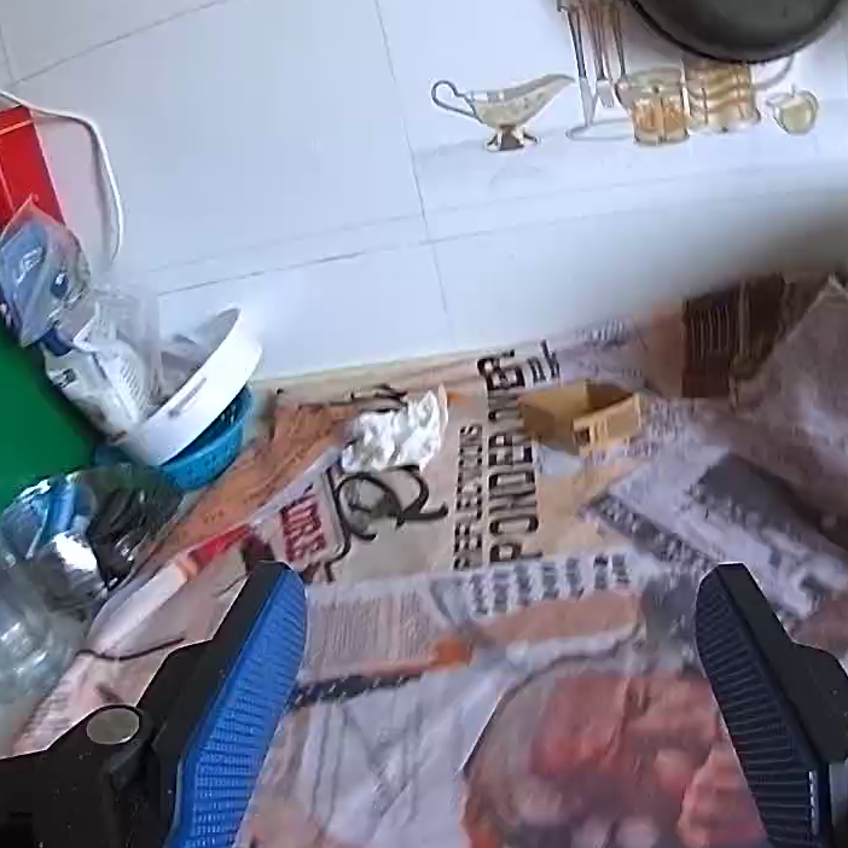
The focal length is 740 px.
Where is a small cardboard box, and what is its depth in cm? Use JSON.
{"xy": [579, 416], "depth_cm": 68.4}
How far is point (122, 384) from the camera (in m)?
0.633
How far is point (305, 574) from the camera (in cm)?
58.1
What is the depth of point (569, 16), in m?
0.609
